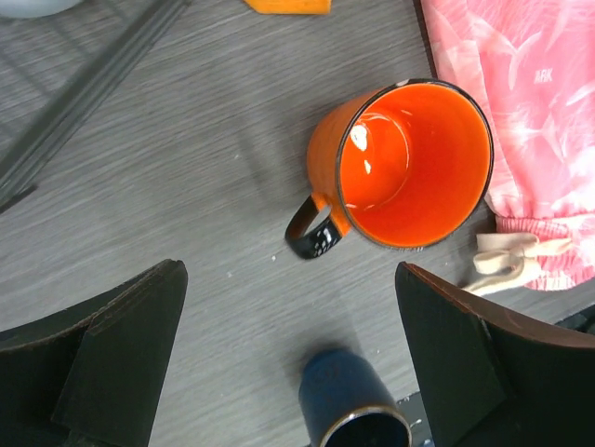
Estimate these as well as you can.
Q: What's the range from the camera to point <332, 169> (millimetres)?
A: The camera is 182 mm from point <332, 169>.
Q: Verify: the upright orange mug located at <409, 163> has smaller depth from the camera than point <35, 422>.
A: no
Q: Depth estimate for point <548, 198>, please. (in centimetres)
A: 25.3 cm, roughly.
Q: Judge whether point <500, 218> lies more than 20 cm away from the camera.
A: yes
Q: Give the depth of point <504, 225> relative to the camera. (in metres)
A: Roughly 0.282 m from the viewpoint.
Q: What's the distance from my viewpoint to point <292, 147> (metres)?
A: 0.255 m from the camera.
